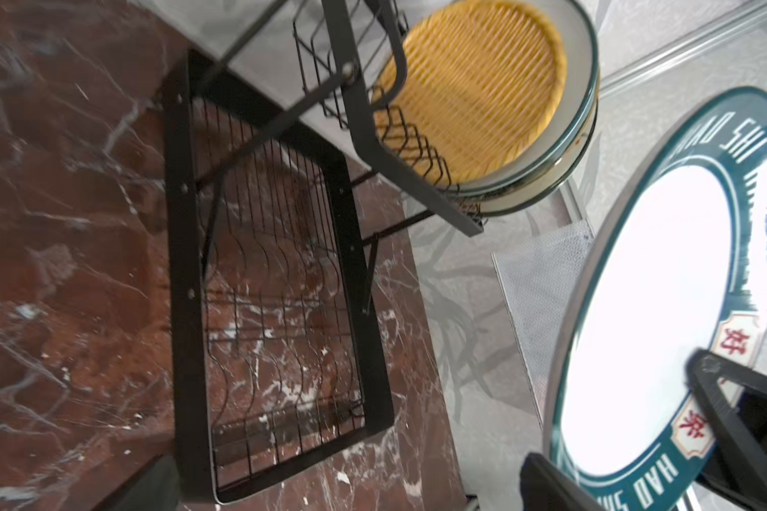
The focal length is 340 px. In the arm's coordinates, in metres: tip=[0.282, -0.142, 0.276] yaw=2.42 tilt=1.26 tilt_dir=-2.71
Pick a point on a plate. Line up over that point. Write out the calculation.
Plate: pixel (657, 303)
Spot straight below the gripper: (44, 503)
Gap right in the image ≈ 0.137 m
Gap up in the image ≈ 0.077 m
Image right, in the arm's axes = (cos(yaw), sin(yaw)) = (cos(2.42), sin(2.42)) = (-0.751, 0.661)
Image up, in the arm's axes = (-sin(yaw), cos(yaw)) = (-0.661, -0.751)
Move = gap right × image right + gap up × image up = 0.137 × (-0.751, 0.661) + 0.077 × (-0.661, -0.751) = (-0.154, 0.033) m
Target = tip + move = (0.282, -0.142) + (-0.154, 0.033) = (0.128, -0.109) m
Distance to move = √((-0.154)² + 0.033²) = 0.157 m
Lined up to begin with (within 0.02 m)? 0.157 ≥ 0.02, so no
